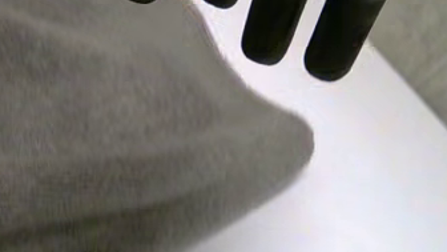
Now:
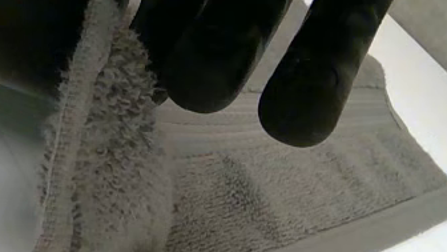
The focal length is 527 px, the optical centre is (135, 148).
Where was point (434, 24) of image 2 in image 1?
out of view
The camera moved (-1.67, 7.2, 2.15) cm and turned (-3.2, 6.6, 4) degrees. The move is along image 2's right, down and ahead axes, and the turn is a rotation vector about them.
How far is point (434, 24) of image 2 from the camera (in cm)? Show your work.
Match in image 1: out of view, so can't triangulate
Depth ~ 57.9 cm
